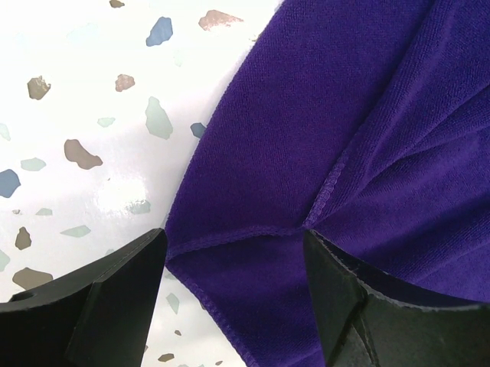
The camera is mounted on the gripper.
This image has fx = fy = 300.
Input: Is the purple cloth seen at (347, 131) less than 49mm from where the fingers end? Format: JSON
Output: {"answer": false}
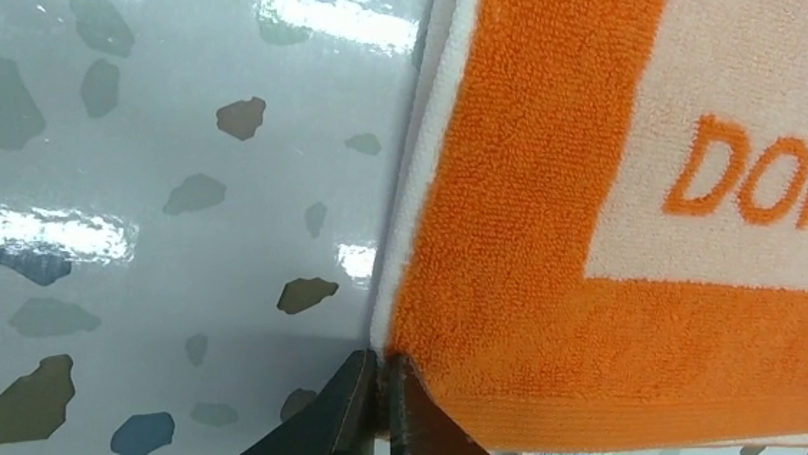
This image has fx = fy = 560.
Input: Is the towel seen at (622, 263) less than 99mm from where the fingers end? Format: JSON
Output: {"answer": true}
